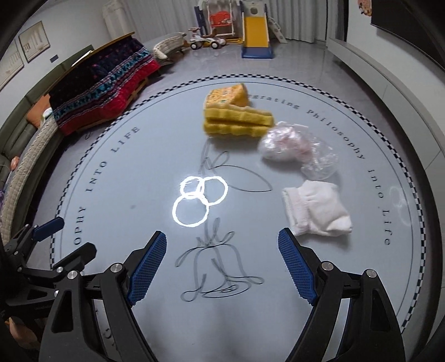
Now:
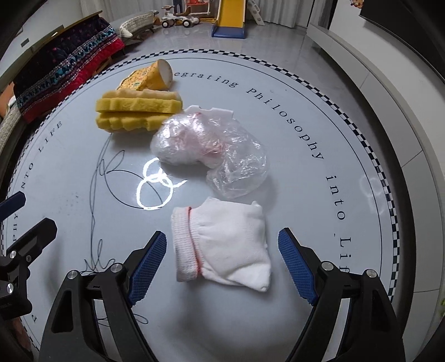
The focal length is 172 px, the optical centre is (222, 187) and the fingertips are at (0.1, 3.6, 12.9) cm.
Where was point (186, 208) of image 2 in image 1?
[293, 187]
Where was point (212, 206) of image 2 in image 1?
[311, 184]
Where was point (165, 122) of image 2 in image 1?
[270, 131]
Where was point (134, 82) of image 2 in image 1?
[219, 99]
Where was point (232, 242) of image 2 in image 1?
[329, 202]
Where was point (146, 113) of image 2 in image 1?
[250, 124]
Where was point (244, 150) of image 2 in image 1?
[322, 151]
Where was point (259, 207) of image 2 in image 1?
[336, 185]
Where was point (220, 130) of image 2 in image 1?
[307, 138]
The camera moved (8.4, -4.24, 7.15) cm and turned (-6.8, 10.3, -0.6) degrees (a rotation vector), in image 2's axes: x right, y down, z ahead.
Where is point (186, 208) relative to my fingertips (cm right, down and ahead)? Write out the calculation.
Match in image 1: (293, 187)
Lens distortion: too large to triangulate
Depth by eye: about 14.3 cm
Right of the camera = (x - centre x) * depth / focal length = (186 - 222) * 14.3 / 172 = -3.0 cm
Down from the camera = (y - centre y) * depth / focal length = (208 - 187) * 14.3 / 172 = 1.7 cm
From the fingertips = (right, down, depth) - fingertips = (-3.0, 1.7, 14.3) - (0.1, 3.6, 12.9) = (-3.1, -1.9, 1.4) cm
Would the fingertips close on that exact spot? no
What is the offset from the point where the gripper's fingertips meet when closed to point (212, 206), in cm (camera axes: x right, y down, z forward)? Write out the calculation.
Match in image 1: (311, 184)
Lens distortion: too large to triangulate
Depth by eye: about 13.6 cm
Right of the camera = (x - centre x) * depth / focal length = (212 - 222) * 13.6 / 172 = -0.8 cm
Down from the camera = (y - centre y) * depth / focal length = (206 - 187) * 13.6 / 172 = 1.5 cm
From the fingertips = (right, down, depth) - fingertips = (-0.8, 1.5, 13.6) - (0.1, 3.6, 12.9) = (-0.9, -2.1, 0.7) cm
Would the fingertips close on that exact spot? no
